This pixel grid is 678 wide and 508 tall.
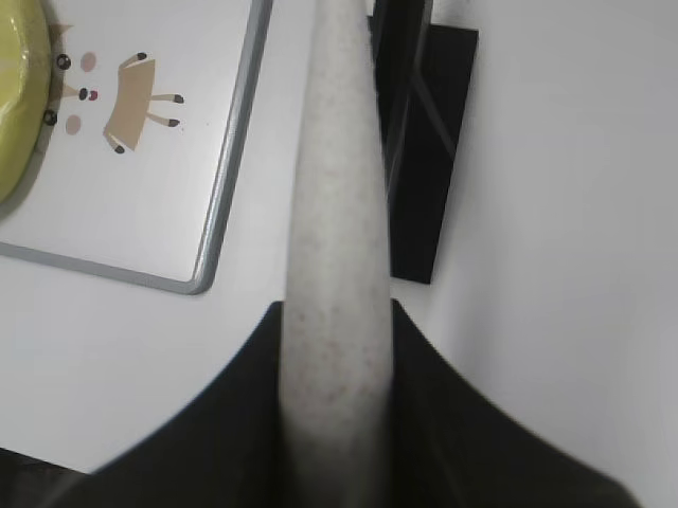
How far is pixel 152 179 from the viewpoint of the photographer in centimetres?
33.2

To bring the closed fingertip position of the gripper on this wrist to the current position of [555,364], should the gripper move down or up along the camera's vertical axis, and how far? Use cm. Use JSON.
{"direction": "down", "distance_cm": 5.0}

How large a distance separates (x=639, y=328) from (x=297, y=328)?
0.281m

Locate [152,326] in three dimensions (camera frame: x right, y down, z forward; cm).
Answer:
(-11.9, 5.8, 33.0)

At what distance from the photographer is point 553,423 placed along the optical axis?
0.302m

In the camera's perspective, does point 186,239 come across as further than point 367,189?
Yes

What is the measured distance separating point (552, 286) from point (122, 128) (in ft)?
0.932

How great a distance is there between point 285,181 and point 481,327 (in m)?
0.150

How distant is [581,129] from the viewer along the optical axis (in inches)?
12.21

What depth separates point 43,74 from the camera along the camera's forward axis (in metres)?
0.329

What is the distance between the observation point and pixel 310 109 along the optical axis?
10.0 cm

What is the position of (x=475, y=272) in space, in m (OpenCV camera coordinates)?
(0.080, 0.023, 0.312)

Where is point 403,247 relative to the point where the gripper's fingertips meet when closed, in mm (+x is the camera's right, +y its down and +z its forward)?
(39, -18, 193)

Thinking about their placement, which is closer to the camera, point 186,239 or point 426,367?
point 426,367

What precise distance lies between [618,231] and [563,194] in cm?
3.7

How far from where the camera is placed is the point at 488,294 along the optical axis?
310 millimetres

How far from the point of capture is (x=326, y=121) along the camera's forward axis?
0.097 m

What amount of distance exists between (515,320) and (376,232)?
0.793 feet

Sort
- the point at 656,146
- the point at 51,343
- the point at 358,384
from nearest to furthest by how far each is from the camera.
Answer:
the point at 358,384
the point at 656,146
the point at 51,343

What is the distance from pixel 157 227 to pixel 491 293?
0.210 metres

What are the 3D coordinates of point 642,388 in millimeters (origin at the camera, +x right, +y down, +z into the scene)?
(171, 88, 298)

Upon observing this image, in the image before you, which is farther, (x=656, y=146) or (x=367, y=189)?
(x=656, y=146)

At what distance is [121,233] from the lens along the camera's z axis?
33.3 centimetres

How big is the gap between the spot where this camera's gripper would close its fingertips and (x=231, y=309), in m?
0.217

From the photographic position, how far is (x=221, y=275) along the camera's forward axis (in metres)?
0.329

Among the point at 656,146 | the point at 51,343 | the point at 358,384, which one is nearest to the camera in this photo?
the point at 358,384

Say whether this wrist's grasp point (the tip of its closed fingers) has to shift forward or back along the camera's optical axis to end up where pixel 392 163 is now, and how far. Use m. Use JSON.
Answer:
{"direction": "forward", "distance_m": 0.086}
